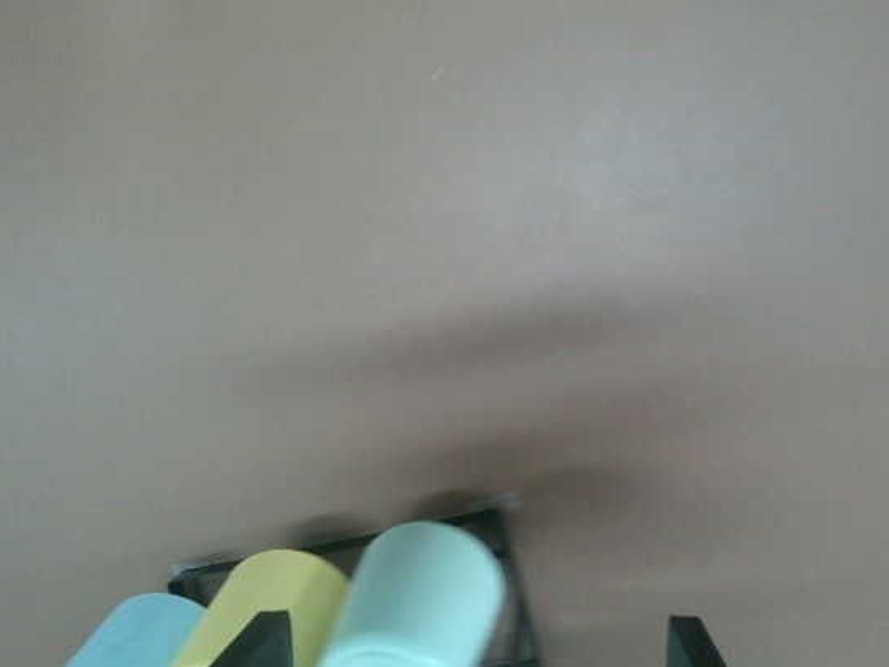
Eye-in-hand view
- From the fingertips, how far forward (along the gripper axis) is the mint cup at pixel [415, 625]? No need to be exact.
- 92 millimetres
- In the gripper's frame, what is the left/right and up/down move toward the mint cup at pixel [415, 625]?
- 34 millimetres to the left, then 44 millimetres down
